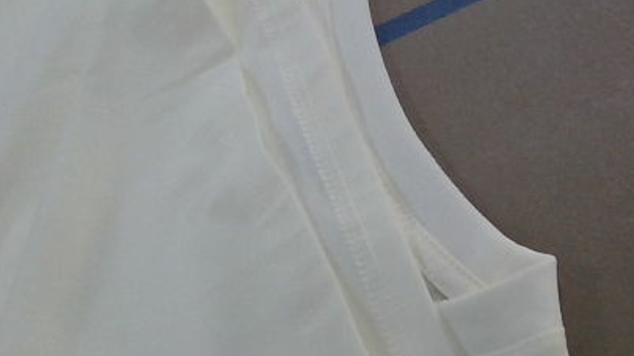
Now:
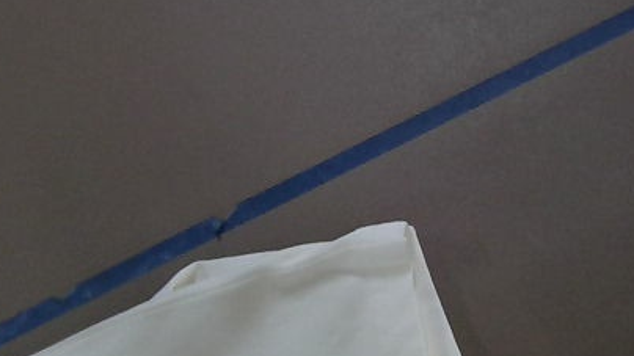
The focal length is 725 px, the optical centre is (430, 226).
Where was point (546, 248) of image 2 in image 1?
[546, 154]
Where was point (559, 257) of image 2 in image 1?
[560, 165]
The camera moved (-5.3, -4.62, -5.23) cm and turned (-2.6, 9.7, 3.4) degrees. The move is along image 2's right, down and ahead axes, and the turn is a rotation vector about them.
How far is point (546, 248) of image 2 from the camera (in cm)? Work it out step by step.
In image 1: (546, 154)
Lens distortion: small
With the camera's turn undone = (546, 154) rotated by (2.6, -9.7, -3.4) degrees = (417, 119)
Disparity in x = 417 − 546 = -129 px
Pixels from centre = 417 − 430 = -13 px
Depth = (focal length × move right − pixels from centre × move ahead) / disparity = (725 × (-5.3) − (-13) × (-5.23)) / (-129) = (-3842.5 − 67.99) / (-129) = -3910.49 / (-129) = 30.3 cm
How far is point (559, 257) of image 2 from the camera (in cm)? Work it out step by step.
In image 1: (560, 165)
Lens distortion: small
With the camera's turn undone = (560, 165) rotated by (2.6, -9.7, -3.4) degrees = (432, 129)
Disparity in y = 129 − 257 = -128 px
Pixels from centre = 129 − 226 = -97 px
Depth = (focal length × move down − pixels from centre × move ahead) / disparity = (725 × (-4.62) − (-97) × (-5.23)) / (-128) = (-3349.5 − 507.31) / (-128) = -3856.81 / (-128) = 30.1 cm
